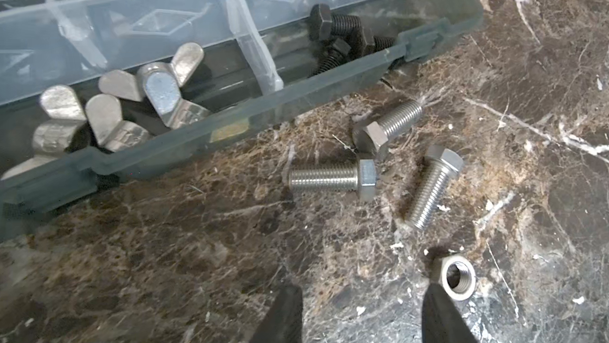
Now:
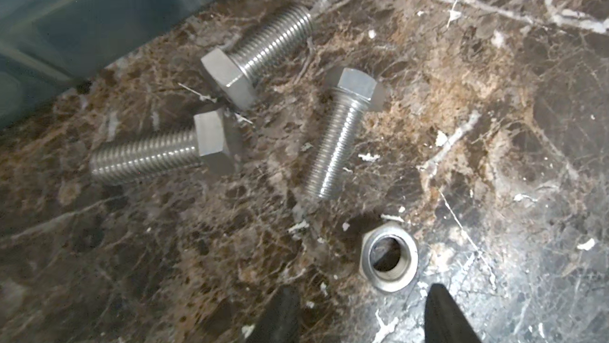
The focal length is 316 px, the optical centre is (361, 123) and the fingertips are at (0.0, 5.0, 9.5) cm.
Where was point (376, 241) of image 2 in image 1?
[449, 264]
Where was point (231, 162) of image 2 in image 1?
[360, 193]
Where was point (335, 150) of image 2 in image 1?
[430, 198]
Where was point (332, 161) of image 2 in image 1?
[426, 206]
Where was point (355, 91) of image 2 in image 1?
[450, 163]
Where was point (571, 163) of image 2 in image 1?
[571, 240]
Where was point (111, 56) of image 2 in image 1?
[301, 111]
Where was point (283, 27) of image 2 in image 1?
[405, 113]
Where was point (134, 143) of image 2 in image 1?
[318, 169]
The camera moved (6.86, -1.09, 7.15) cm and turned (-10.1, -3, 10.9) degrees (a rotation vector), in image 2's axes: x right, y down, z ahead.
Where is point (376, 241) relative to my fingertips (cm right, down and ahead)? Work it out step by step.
In image 1: (449, 264)
Lens distortion: small
Corrected for the turn = (449, 264) rotated by (10.1, 3, -10.9) degrees = (481, 184)
Parallax in x = 481 - 376 = 105 px
Pixels from centre = 481 - 361 = 120 px
Depth = (focal length × move right - pixels from centre × move ahead) / parallax = (316 × 6.86 - 120 × 7.15) / 105 = (2167.76 - 858) / 105 = 1309.76 / 105 = 12.5 cm
Right of the camera ≈ 0.6 cm
Down from the camera ≈ 4.4 cm
From the fingertips = (right, down, depth) - fingertips = (0.6, 4.4, 12.5) - (0.0, 5.0, 9.5) = (0.6, -0.6, 3.0) cm
Between the fingers? no
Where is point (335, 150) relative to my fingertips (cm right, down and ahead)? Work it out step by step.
In image 1: (430, 198)
Lens distortion: small
Corrected for the turn = (430, 198) rotated by (10.1, 3, -10.9) degrees = (453, 126)
Parallax in x = 453 - 335 = 118 px
Pixels from centre = 453 - 361 = 92 px
Depth = (focal length × move right - pixels from centre × move ahead) / parallax = (316 × 6.86 - 92 × 7.15) / 118 = (2167.76 - 657.8) / 118 = 1509.96 / 118 = 12.8 cm
Right of the camera = (x - centre x) × depth / focal length = (335 - 361) × 12.8 / 316 = -1.1 cm
Down from the camera = (y - centre y) × depth / focal length = (150 - 123) × 12.8 / 316 = 1.1 cm
From the fingertips = (right, down, depth) - fingertips = (-1.1, 1.1, 12.8) - (0.0, 5.0, 9.5) = (-1.1, -3.9, 3.3) cm
Between the fingers? no
